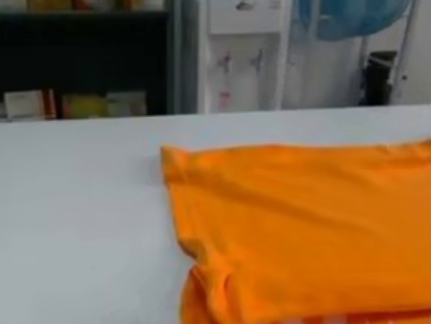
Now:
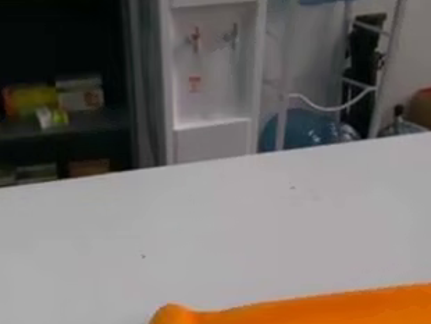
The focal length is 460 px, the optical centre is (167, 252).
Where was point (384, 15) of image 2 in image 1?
[395, 52]
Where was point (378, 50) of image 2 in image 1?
[390, 82]
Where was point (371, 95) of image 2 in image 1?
hidden
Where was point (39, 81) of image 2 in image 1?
[93, 92]
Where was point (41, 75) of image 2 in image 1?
[94, 87]
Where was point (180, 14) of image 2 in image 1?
[215, 40]
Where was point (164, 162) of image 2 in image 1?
hidden
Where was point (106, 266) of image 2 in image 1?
[151, 150]
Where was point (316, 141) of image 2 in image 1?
hidden
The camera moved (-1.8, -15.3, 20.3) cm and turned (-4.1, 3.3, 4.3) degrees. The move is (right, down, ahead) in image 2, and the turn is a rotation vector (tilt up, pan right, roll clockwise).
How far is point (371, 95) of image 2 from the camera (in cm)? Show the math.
In image 1: hidden, so can't triangulate
Depth ≈ 154.0 cm
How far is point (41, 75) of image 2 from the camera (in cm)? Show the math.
In image 1: (94, 87)
Lens distortion: small
With the camera's turn undone = (94, 87) rotated by (4.1, -3.3, -4.3) degrees = (50, 54)
Parallax in y = 54 − 75 = -21 px
Pixels from centre = 54 − 252 = -198 px
Depth = (focal length × move down − pixels from centre × move ahead) ÷ parallax = (460 × (-15.3) − (-198) × 20.3) ÷ (-21) = (-7038 − (-4019.4)) ÷ (-21) = -3018.6 ÷ (-21) = 143.7 cm
